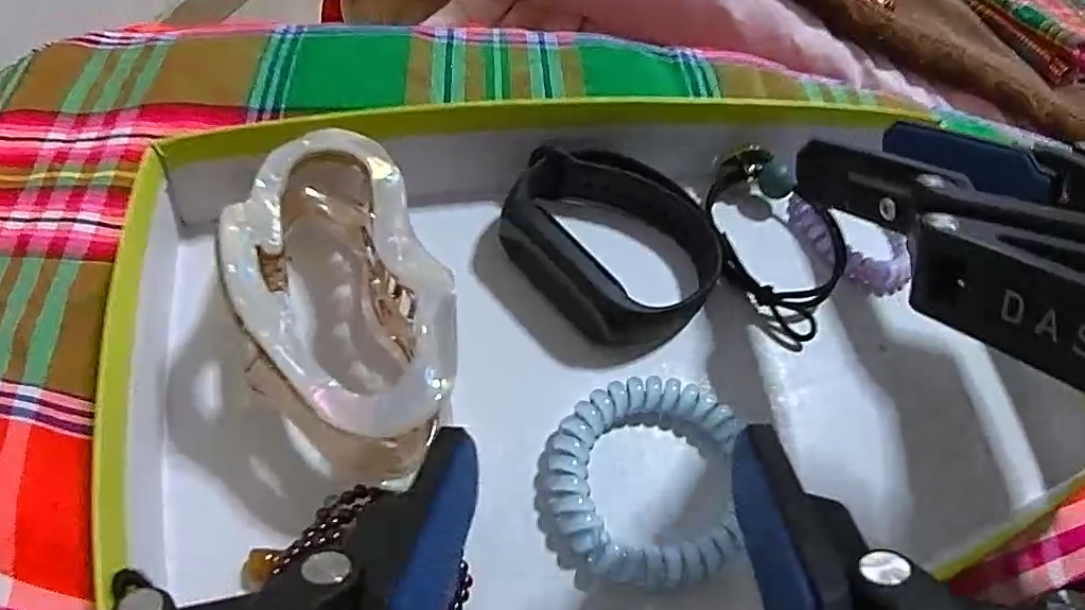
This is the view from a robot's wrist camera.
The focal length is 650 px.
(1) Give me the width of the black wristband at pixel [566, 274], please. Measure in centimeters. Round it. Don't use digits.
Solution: seven centimetres
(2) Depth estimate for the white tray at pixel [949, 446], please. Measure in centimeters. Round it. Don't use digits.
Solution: eighteen centimetres
